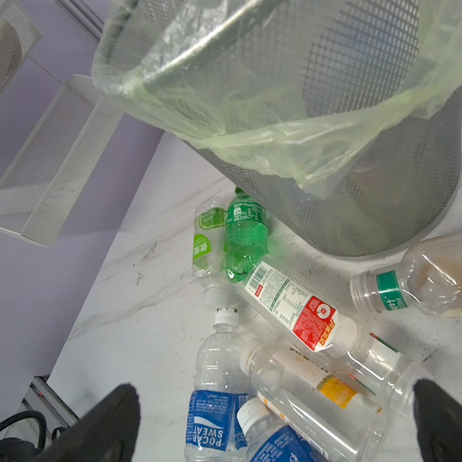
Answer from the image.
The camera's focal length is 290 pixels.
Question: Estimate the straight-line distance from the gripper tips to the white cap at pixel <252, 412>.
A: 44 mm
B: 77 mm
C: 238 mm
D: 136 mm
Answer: C: 238 mm

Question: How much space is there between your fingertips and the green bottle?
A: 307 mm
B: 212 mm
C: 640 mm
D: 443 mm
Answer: A: 307 mm

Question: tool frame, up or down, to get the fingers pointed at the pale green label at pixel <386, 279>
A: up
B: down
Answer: B: down

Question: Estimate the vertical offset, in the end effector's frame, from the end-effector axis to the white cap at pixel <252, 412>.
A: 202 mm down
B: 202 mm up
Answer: A: 202 mm down

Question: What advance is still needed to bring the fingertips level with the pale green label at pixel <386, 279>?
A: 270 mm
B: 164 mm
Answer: B: 164 mm

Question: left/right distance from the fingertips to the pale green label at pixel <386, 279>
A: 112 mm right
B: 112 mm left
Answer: A: 112 mm right

